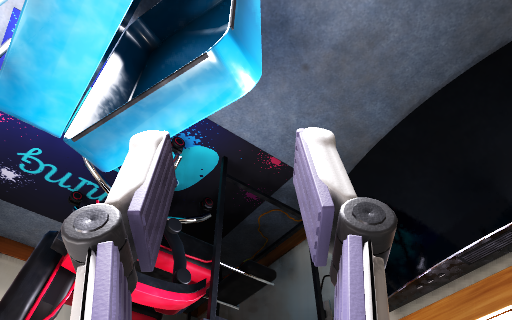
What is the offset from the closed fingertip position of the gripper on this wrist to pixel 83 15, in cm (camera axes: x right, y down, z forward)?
(-25.5, -22.7, 45.9)

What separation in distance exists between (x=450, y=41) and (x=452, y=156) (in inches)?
16.03

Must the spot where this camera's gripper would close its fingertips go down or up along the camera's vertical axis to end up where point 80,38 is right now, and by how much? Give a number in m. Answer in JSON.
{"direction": "up", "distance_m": 0.199}

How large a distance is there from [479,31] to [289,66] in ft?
2.098

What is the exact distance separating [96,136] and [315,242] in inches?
28.31

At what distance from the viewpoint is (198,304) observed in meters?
2.245

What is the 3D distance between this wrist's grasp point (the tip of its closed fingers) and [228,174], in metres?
1.469

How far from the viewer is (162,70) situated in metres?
1.057

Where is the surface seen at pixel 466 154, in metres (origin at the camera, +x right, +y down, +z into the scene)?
(0.639, -0.017, 1.186)

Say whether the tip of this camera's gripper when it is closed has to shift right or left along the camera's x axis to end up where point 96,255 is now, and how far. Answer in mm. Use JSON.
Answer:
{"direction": "left", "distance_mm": 32}

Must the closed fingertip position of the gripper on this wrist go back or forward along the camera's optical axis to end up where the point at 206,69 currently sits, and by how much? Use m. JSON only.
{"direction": "forward", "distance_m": 0.521}

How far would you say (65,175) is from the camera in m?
1.738

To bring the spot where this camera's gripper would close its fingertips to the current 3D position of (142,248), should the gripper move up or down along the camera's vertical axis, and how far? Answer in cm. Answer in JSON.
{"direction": "down", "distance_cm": 1.9}

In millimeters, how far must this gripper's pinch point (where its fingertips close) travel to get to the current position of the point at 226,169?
1482

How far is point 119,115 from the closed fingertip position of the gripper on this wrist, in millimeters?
638

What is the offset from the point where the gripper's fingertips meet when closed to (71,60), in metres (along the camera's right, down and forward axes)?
(-0.297, -0.171, 0.509)

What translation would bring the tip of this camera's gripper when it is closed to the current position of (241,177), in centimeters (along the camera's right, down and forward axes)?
(-5.7, 7.2, 161.3)

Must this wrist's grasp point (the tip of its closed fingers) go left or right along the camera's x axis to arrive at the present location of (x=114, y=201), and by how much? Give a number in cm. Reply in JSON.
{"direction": "left", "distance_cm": 3.1}

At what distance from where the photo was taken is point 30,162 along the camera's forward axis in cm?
168.6

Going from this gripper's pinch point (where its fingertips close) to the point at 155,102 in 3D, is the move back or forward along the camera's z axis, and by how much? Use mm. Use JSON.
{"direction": "forward", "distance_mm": 564}
